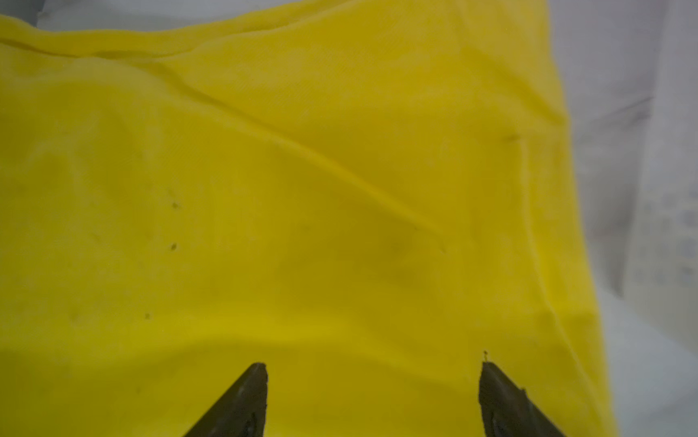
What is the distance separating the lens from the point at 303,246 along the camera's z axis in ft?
0.51

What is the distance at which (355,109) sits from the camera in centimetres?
15.4

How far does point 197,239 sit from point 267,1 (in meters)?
0.14

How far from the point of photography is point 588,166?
0.14 meters

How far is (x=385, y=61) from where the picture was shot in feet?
0.51

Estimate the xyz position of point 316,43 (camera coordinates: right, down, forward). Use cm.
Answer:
(-1.8, -9.4, 15.8)

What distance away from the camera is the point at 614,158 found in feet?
0.47

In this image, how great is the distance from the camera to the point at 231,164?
0.16 metres

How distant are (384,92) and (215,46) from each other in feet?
0.34

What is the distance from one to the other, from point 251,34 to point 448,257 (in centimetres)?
16.5

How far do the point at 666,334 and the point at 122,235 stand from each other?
0.30 m

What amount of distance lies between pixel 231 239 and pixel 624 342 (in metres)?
0.22

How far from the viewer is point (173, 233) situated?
0.16 m

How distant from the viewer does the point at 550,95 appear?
0.15 meters

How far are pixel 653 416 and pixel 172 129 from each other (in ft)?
0.95

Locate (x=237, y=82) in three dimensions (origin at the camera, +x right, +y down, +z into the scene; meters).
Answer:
(-0.064, -0.073, 0.159)

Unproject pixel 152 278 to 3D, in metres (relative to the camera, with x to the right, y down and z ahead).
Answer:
(-0.110, 0.032, 0.157)

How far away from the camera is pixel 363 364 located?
0.485 ft
